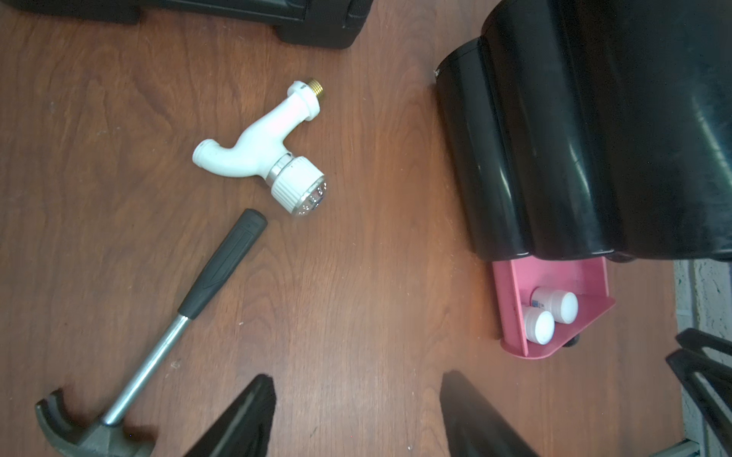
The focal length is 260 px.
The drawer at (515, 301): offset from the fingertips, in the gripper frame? 16 centimeters right, 9 centimeters down, 14 centimeters forward
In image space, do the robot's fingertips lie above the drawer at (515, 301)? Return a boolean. false
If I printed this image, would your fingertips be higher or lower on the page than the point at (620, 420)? higher
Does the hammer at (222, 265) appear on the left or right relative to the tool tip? left
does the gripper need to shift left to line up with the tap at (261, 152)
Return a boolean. true
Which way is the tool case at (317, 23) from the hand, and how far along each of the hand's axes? 3 centimeters left, 13 centimeters up, 18 centimeters forward
